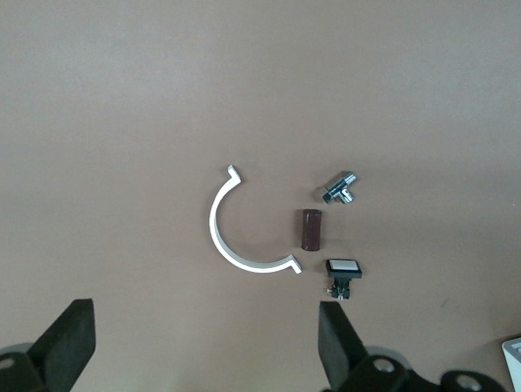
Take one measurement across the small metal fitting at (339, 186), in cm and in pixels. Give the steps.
Actual span ≈ 4.4 cm
Edges: (337, 199), (343, 172)
Span in the image = √((343 − 337)² + (199 − 172)²) = 28 px
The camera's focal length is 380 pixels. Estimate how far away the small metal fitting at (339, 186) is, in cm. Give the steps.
Distance from the camera = focal length × actual span ÷ span in the image = 380 × 4.4 ÷ 28 = 59.7 cm
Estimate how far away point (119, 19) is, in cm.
57.4
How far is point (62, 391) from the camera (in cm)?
12.3
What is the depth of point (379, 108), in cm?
56.8
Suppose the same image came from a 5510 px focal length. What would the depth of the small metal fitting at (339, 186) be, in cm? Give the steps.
Distance from the camera = focal length × actual span ÷ span in the image = 5510 × 4.4 ÷ 28 = 865.9 cm
